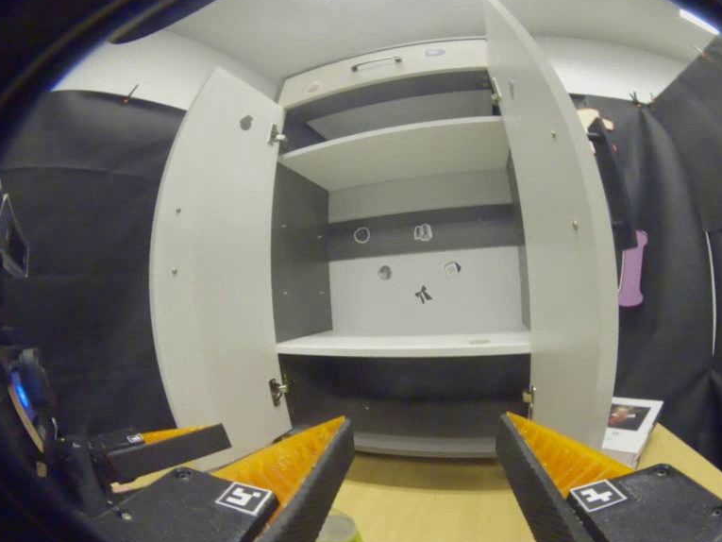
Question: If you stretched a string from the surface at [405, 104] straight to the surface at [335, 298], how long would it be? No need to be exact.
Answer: 61 cm

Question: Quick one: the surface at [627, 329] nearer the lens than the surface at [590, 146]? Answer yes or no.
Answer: no

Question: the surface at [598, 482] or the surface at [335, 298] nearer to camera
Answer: the surface at [598, 482]

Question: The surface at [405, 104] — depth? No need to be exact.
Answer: 63 cm

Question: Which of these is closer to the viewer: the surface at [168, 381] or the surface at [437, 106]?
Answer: the surface at [168, 381]

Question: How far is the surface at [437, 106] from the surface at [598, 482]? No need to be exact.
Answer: 80 cm

